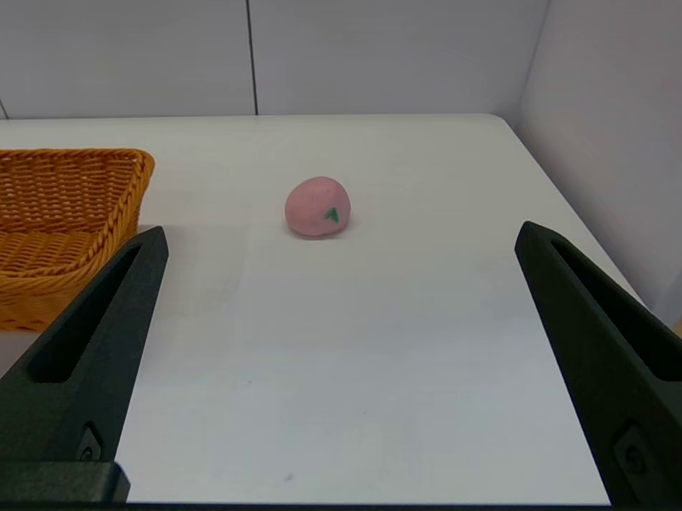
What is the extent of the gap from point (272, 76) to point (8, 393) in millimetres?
621

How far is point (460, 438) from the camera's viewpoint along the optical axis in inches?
10.83

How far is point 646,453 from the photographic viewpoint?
0.078m

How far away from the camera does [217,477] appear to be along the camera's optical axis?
249 mm

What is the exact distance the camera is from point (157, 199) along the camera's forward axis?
477mm

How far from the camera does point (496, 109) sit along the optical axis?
2.217 feet

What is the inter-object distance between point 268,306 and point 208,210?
15.8cm

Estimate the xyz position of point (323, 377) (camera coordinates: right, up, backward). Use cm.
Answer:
(-1.2, -8.1, -30.6)

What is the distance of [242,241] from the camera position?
0.422 m

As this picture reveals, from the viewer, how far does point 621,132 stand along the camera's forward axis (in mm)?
456

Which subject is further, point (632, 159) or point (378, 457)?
point (632, 159)

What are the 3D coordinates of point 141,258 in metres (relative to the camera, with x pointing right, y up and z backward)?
(-0.047, -0.001, -0.105)

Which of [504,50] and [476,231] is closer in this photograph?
[476,231]

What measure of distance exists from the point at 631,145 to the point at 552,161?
0.141m

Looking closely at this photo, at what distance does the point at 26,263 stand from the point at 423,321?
34.4cm

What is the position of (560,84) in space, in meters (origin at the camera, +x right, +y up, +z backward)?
(0.257, 0.202, -0.566)

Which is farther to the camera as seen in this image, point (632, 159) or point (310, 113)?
point (310, 113)

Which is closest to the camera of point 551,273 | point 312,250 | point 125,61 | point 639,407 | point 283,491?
point 639,407

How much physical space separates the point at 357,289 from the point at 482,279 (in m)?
0.104

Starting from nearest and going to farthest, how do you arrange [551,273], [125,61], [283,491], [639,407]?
1. [639,407]
2. [551,273]
3. [283,491]
4. [125,61]

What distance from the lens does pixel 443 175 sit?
52.7 cm

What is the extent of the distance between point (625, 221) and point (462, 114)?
0.292 metres

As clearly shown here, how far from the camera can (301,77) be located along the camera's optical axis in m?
0.628
